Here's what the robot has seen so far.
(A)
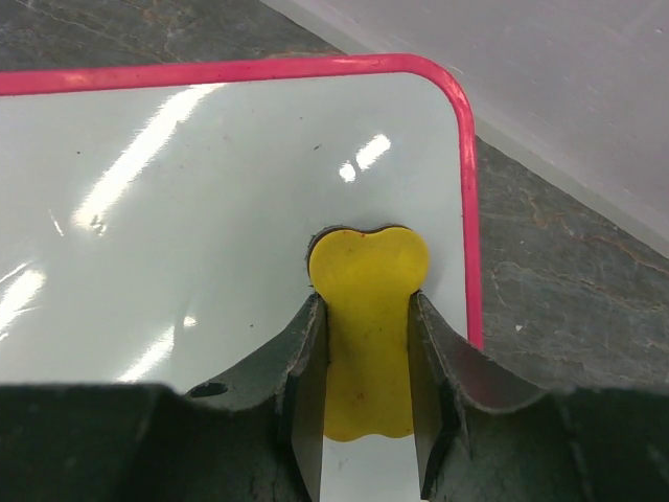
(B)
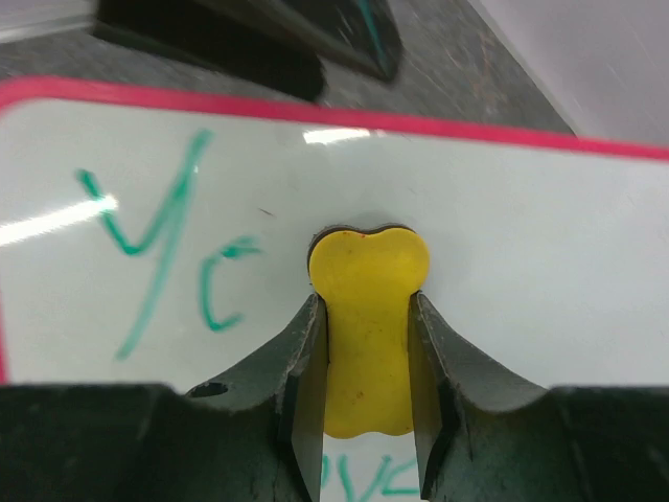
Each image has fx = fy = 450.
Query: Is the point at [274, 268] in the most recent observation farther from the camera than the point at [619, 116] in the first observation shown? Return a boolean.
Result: false
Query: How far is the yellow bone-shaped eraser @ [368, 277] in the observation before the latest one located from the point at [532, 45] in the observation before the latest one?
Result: about 263 mm
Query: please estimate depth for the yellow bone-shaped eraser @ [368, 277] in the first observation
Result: about 138 mm
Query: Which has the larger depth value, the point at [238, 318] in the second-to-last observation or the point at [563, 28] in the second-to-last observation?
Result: the point at [563, 28] in the second-to-last observation
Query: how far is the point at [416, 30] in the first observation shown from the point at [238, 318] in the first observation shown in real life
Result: about 289 mm
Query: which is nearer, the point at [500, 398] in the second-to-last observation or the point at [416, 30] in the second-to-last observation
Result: the point at [500, 398] in the second-to-last observation
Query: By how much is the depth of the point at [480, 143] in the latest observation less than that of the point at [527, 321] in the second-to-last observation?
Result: 155 mm
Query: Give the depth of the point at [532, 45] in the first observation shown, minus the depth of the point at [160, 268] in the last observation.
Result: 158 mm
